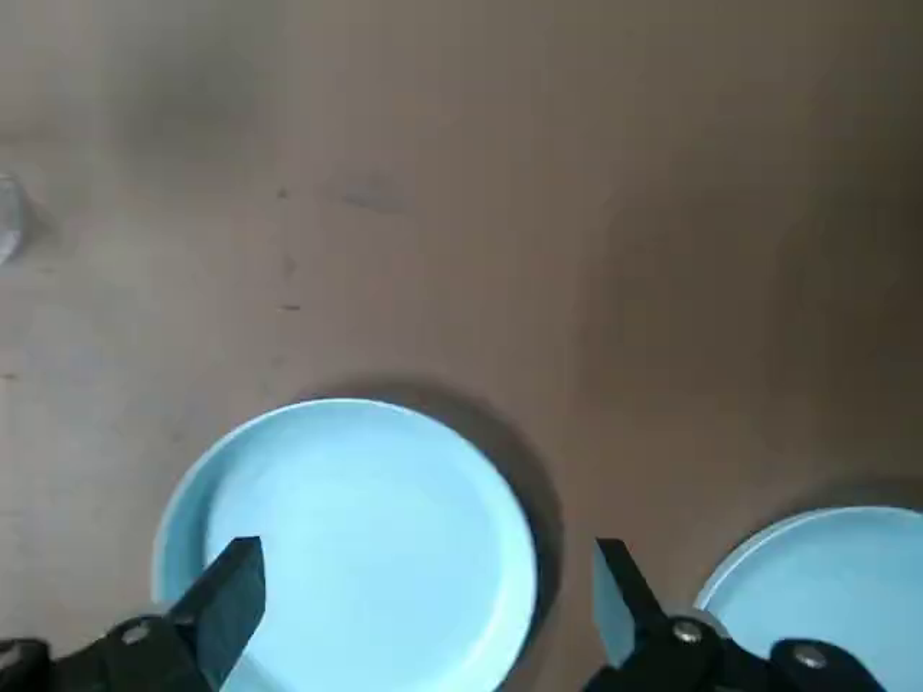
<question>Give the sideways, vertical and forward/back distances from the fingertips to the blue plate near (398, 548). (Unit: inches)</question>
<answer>left by 1.0 / down by 2.5 / forward by 5.0</answer>
